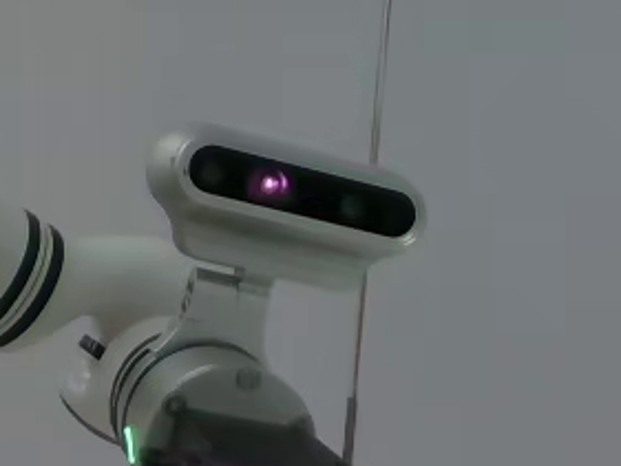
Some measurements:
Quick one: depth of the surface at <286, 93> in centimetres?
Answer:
about 72.6 cm
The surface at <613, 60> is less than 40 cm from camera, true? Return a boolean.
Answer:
false
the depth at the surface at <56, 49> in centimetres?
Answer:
about 71.9 cm
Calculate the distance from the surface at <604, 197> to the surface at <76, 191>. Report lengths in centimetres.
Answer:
about 28.7 cm
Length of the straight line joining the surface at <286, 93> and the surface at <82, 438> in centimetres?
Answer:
about 22.0 cm
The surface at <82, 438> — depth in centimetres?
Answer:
about 73.3 cm
